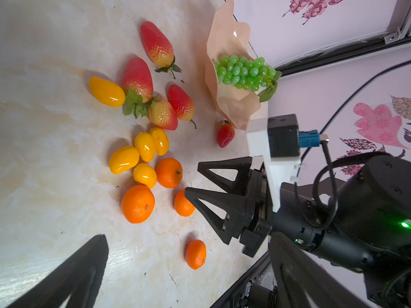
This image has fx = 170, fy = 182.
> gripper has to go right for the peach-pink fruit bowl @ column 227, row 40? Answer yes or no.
Yes
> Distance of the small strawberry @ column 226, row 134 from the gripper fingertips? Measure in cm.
About 32.0 cm
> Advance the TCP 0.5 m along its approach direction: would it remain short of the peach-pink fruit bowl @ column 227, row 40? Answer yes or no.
No
